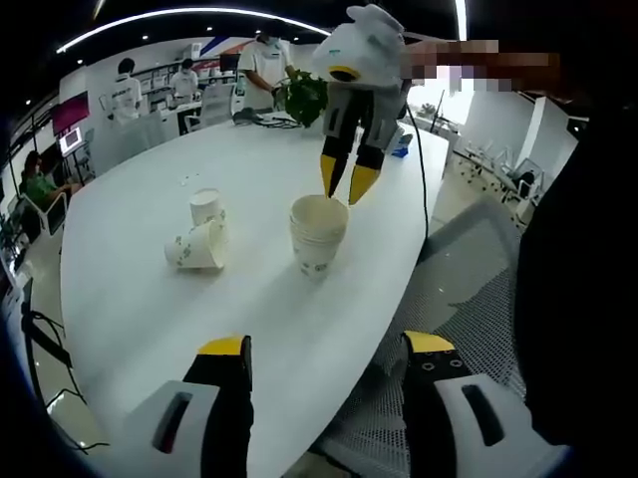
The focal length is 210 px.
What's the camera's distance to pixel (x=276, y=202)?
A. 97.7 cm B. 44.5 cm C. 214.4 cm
B
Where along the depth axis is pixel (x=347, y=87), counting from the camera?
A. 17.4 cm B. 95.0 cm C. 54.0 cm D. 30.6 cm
A
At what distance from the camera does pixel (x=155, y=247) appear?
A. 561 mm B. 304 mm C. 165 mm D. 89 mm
B
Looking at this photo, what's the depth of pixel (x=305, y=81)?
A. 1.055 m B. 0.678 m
B
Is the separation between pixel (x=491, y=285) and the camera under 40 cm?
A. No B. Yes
B
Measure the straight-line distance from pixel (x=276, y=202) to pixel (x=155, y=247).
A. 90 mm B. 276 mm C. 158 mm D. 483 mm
B
